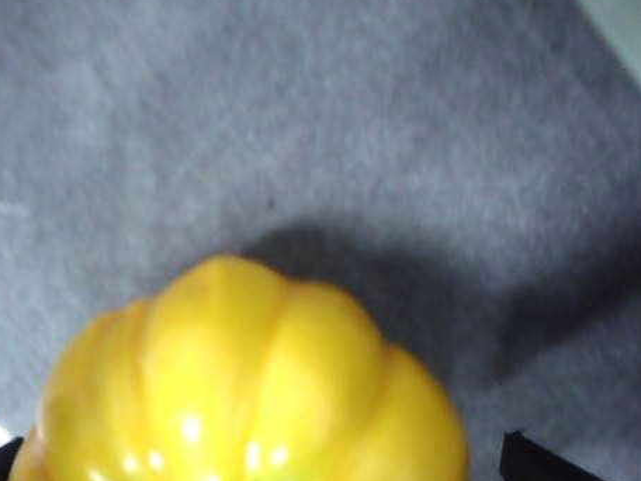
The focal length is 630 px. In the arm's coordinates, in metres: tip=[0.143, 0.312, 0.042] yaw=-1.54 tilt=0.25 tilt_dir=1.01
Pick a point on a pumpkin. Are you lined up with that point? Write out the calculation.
Pumpkin: pixel (242, 449)
Going straight down, the gripper lands at: (270, 456)
Offset right in the image: about 0.003 m
Offset up in the image: about 0.018 m
Image right, in the arm's axes = (cos(yaw), sin(yaw)) = (cos(-1.54), sin(-1.54)) = (0.031, -1.000)
Image up, in the arm's axes = (-sin(yaw), cos(yaw)) = (1.000, 0.031)
Move = offset right * image right + offset up * image up = 0.003 * (0.031, -1.000) + 0.018 * (1.000, 0.031) = (0.018, -0.002) m
Target = tip + move = (0.143, 0.312) + (0.018, -0.002) = (0.161, 0.310) m
Length of the move = sqrt(0.018^2 + (-0.002)^2) = 0.018 m
Lined up (within 0.02 m)? 0.018 < 0.02, so yes
